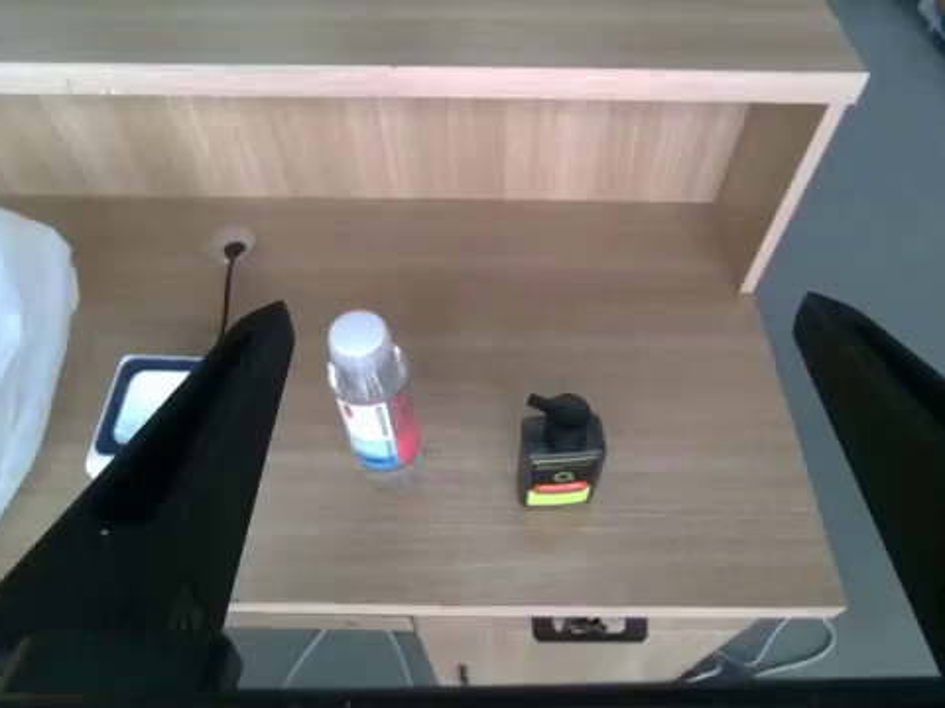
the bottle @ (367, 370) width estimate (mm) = 50
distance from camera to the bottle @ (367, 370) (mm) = 422
